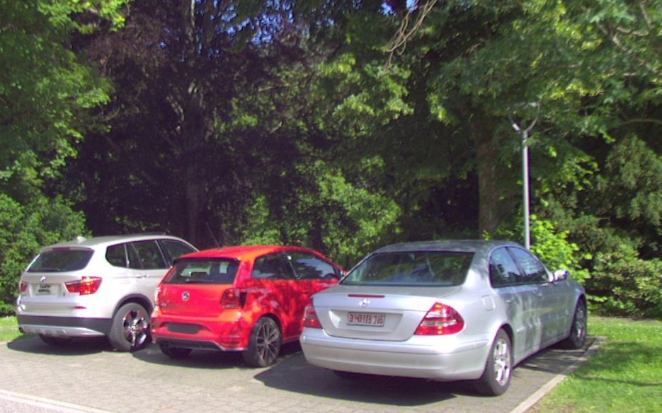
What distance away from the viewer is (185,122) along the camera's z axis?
3369cm

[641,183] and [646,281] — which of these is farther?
[641,183]

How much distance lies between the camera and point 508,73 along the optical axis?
7192mm

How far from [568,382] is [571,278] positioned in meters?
1.51

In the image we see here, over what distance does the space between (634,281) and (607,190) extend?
338 centimetres

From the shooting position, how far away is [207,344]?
820cm

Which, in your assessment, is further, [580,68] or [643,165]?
[643,165]

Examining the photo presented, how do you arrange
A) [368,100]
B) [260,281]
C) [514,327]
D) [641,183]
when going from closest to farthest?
[514,327] → [260,281] → [368,100] → [641,183]

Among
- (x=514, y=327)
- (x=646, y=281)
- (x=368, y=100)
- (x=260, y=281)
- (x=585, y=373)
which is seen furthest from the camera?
(x=646, y=281)

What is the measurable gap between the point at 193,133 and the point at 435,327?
2819 cm

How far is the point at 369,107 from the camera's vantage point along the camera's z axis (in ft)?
51.2

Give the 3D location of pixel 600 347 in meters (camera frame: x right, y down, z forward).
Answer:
(3.25, 1.72, 9.43)

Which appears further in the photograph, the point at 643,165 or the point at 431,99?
the point at 643,165

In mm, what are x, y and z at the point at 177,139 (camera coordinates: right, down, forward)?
(-7679, -3259, 34719)

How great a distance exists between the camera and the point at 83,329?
9.22m

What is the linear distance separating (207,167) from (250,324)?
21536 mm

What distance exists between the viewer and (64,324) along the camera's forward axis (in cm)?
922

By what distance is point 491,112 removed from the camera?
17.4 m

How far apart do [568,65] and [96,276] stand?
6.24 meters

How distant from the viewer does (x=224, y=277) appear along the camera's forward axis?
8357 millimetres

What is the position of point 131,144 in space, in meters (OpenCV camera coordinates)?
(-9.89, -3.04, 34.05)

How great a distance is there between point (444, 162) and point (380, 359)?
35.8 feet

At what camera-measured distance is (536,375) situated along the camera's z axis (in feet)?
26.2
